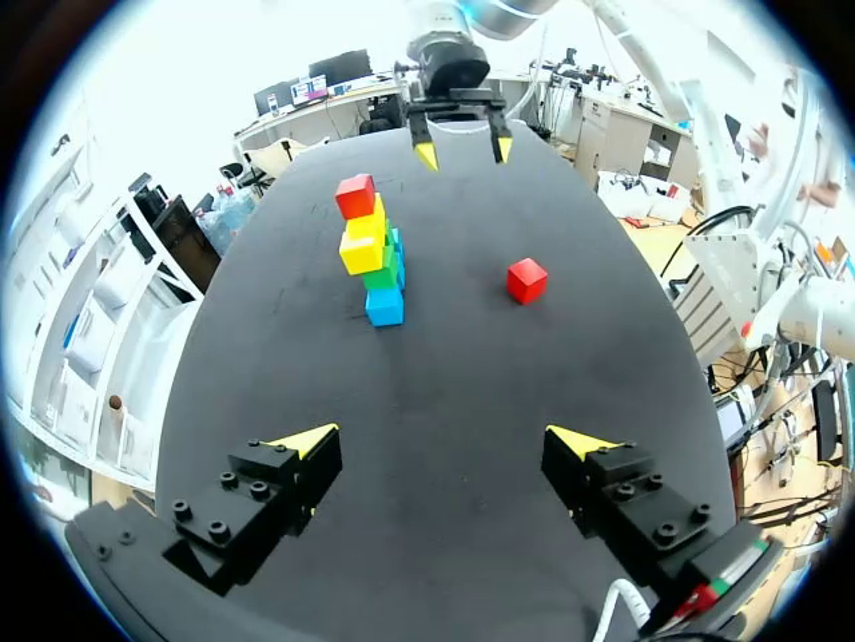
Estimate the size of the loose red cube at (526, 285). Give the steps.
Actual size: about 4.8 cm
Edges: (526, 258), (526, 304)
Size in the image = 304 - 258 = 46 px
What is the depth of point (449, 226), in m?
0.367
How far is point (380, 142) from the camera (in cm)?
60.7
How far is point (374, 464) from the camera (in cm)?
20.9
